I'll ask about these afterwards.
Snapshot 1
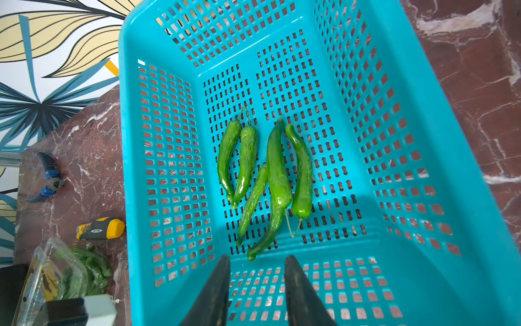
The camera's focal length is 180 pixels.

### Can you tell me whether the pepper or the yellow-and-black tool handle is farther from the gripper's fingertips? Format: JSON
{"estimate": "yellow-and-black tool handle"}

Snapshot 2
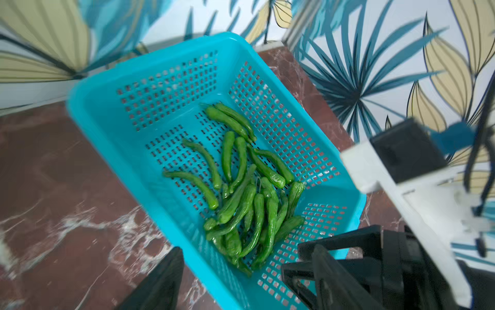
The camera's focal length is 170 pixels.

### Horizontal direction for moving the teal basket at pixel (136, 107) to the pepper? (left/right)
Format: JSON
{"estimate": "right"}

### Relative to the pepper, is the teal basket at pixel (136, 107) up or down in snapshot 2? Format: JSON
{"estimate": "up"}

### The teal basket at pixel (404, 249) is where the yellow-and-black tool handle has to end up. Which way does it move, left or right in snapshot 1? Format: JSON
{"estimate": "right"}

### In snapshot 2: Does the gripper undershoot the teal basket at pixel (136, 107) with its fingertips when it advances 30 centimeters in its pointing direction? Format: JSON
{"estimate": false}

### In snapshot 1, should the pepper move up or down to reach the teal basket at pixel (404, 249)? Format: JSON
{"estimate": "down"}

